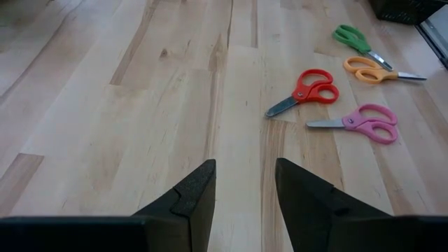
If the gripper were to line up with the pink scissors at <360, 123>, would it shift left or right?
Right
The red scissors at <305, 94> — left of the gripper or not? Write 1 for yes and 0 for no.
0
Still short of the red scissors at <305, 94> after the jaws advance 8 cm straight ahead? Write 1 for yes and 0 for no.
1
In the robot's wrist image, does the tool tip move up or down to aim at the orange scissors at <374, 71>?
Up
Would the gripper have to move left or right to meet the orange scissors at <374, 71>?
Right
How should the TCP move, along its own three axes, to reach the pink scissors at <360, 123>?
Right 14.6 cm, down 2.9 cm, forward 15.4 cm
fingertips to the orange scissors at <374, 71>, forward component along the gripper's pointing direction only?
23.7 cm
